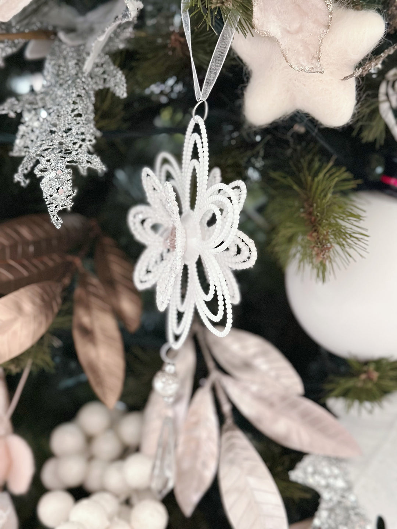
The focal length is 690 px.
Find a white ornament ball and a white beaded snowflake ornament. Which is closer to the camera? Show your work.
White ornament ball: at (93, 418), depth ≈ 43.1 cm
White beaded snowflake ornament: at (192, 223), depth ≈ 33.6 cm
Depths: 33.6 < 43.1
Closer to the camera: white beaded snowflake ornament
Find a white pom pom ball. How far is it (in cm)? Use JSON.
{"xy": [130, 429], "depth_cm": 42.8}
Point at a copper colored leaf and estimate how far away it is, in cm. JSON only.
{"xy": [98, 340], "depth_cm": 39.3}
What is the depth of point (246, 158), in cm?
39.1
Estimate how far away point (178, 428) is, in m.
0.411
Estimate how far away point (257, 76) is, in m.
0.326
